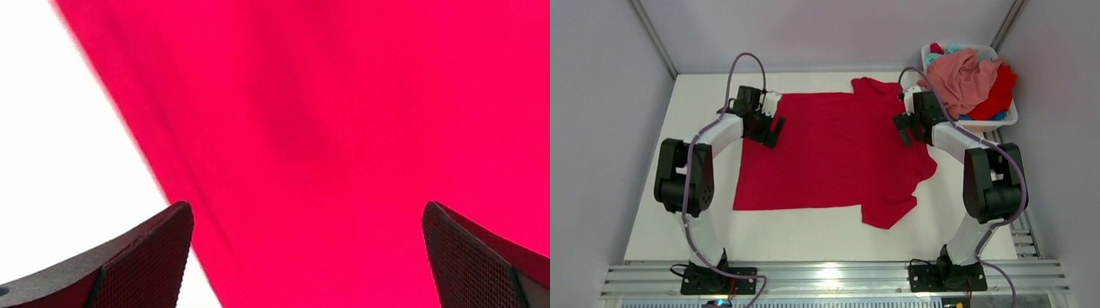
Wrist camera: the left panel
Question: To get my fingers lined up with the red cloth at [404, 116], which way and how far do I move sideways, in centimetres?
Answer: right: 4.4 cm

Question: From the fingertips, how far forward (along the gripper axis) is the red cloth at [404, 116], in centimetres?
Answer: 6.0 cm

